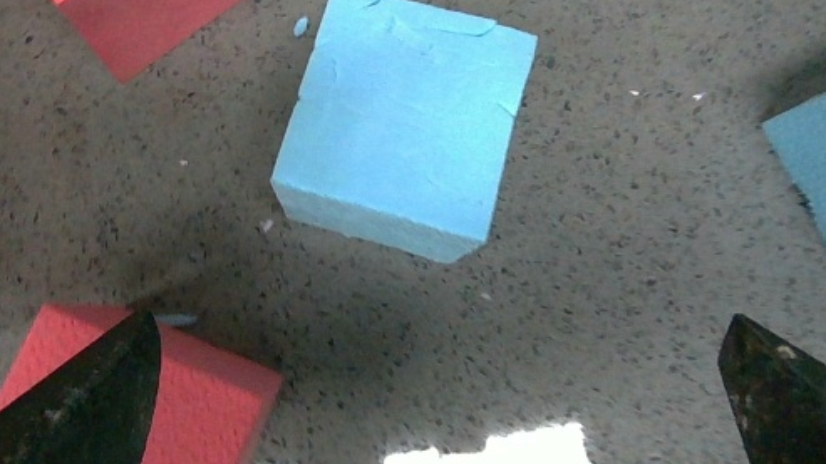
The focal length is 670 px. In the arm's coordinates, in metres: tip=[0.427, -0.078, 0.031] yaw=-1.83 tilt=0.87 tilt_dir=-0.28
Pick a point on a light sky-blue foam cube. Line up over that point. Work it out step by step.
Light sky-blue foam cube: pixel (397, 138)
Going straight down, the gripper lands at: (386, 400)
Error right in the picture ≈ -0.002 m
Error up in the picture ≈ 0.062 m
Picture right, in the arm's axes = (cos(yaw), sin(yaw)) = (cos(-1.83), sin(-1.83)) = (-0.256, -0.967)
Picture up, in the arm's axes = (-sin(yaw), cos(yaw)) = (0.967, -0.256)
Move = error right × picture right + error up × picture up = -0.002 × (-0.256, -0.967) + 0.062 × (0.967, -0.256) = (0.060, -0.014) m
Goal = tip + move = (0.427, -0.078) + (0.060, -0.014) = (0.487, -0.092) m
Length of the move = √(0.060² + (-0.014)²) = 0.062 m
Lined up to begin with (within 0.02 m)? 0.062 ≥ 0.02, so no
